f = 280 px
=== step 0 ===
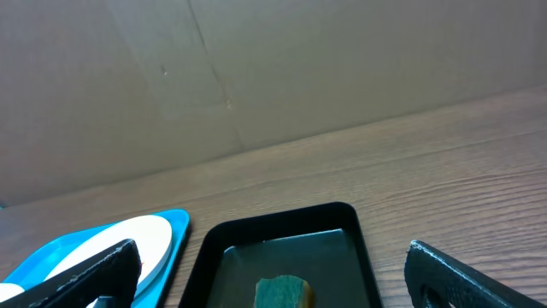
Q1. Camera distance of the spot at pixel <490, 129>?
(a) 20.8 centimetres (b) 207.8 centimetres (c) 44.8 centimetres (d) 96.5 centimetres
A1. (c)

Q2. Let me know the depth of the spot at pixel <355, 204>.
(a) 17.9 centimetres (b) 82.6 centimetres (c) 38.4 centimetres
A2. (c)

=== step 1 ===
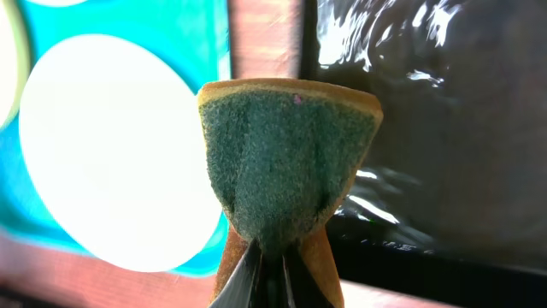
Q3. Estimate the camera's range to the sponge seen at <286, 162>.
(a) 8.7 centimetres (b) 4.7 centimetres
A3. (a)

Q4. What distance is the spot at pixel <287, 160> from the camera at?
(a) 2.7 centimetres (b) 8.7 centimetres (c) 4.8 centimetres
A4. (b)

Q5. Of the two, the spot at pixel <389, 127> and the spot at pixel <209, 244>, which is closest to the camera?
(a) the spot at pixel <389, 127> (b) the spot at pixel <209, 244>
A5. (a)

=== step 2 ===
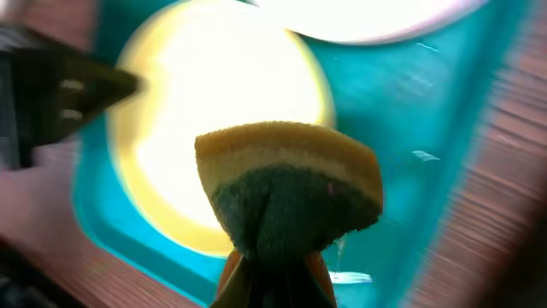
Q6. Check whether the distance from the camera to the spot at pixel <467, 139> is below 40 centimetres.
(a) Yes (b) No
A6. (a)

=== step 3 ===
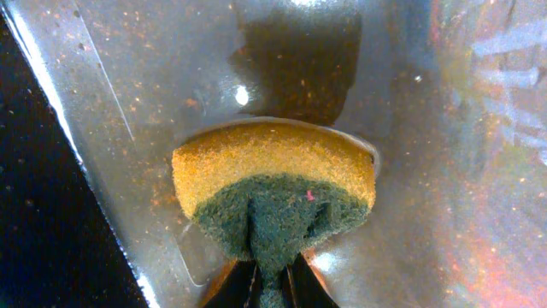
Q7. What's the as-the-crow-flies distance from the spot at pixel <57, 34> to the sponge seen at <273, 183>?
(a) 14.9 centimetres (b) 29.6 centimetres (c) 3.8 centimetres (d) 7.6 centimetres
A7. (d)

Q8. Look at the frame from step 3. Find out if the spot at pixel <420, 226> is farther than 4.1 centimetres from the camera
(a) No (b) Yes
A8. (b)

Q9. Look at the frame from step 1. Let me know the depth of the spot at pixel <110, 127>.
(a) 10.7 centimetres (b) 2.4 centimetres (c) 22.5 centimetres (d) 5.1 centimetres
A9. (c)

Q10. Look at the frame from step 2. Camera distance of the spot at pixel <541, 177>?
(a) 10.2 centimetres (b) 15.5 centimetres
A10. (b)

